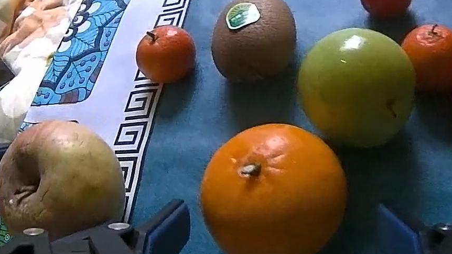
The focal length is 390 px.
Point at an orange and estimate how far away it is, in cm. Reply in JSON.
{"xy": [272, 199], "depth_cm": 13.2}
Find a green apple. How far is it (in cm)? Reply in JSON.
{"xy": [354, 76], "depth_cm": 16.2}
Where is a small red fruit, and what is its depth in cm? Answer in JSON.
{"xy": [164, 55], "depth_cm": 23.2}
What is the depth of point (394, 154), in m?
0.18
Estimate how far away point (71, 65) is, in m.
0.29
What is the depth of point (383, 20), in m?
0.23
